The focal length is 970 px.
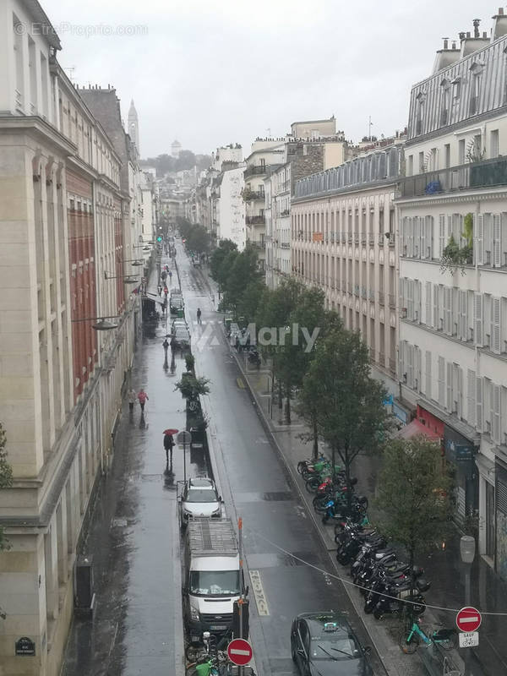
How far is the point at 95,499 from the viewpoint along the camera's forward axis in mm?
35000

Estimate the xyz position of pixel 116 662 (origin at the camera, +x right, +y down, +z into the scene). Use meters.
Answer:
(-3.15, 7.46, 22.22)

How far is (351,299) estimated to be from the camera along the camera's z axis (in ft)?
174

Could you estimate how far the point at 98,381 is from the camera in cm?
3831

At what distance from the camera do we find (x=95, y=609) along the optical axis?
25.5 meters

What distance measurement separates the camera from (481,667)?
21938 mm

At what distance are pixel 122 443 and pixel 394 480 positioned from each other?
24.7 m

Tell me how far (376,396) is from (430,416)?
2344mm

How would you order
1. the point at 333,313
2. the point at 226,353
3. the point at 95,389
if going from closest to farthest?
the point at 95,389
the point at 333,313
the point at 226,353

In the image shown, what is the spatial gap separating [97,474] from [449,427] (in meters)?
13.8

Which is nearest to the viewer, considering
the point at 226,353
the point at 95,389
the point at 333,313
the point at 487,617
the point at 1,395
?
the point at 1,395

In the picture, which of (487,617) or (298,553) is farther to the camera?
(298,553)

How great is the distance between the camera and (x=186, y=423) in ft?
163

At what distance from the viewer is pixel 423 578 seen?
90.8ft

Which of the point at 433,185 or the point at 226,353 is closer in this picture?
the point at 433,185

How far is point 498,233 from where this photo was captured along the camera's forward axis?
91.2ft

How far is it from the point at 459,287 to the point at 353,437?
6311 millimetres

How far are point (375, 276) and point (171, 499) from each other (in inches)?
634

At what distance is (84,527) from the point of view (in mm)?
30469

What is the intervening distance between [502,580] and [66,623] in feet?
39.8

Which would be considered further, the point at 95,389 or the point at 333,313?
the point at 333,313

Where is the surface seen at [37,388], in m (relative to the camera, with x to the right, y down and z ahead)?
(-4.32, 1.01, 19.38)

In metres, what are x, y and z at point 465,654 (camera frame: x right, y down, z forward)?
(4.40, 6.57, 20.09)
